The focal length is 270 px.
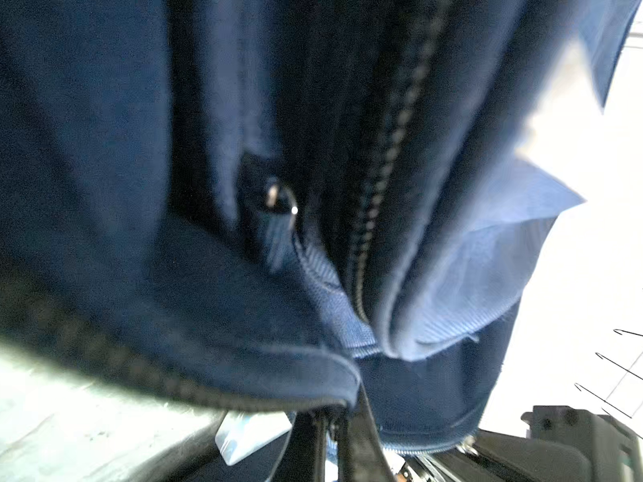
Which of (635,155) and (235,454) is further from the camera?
(635,155)

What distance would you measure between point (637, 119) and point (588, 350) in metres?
0.461

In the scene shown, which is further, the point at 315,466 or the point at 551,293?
the point at 551,293

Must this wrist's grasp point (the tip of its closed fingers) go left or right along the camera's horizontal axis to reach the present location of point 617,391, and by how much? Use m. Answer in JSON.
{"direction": "right", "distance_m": 0.624}

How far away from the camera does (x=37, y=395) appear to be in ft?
0.280

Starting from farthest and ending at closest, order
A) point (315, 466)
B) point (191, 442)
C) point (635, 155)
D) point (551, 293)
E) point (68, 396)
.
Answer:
point (551, 293) > point (635, 155) > point (191, 442) > point (68, 396) > point (315, 466)

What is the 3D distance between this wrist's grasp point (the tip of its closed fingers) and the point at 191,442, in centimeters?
10.7

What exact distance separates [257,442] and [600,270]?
0.753 meters

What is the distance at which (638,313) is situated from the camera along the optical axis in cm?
52.3

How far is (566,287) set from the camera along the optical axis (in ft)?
1.951

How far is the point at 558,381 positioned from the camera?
62.1 cm

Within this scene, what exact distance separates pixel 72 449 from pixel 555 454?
0.637 ft

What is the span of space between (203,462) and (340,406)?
0.140 m

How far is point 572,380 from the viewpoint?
1.976 feet

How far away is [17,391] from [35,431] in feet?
0.061

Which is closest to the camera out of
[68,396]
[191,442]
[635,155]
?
[68,396]

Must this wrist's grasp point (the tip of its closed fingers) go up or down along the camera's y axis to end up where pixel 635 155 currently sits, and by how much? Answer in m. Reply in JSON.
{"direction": "up", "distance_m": 0.208}

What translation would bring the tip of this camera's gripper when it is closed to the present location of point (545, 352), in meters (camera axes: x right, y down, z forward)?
(0.537, 0.203, 0.536)

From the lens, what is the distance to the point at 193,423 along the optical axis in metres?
0.145

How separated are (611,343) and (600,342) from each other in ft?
0.058

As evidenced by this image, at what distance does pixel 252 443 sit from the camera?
0.160 meters

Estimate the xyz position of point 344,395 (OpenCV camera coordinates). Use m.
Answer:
(0.007, 0.044, 0.084)

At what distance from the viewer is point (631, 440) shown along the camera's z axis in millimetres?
116

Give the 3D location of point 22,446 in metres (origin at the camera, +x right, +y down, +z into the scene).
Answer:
(-0.092, 0.059, 0.090)

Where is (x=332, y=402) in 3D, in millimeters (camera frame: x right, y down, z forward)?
(3, 45, 81)

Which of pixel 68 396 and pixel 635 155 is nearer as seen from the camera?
pixel 68 396

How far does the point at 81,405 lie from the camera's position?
3.81 inches
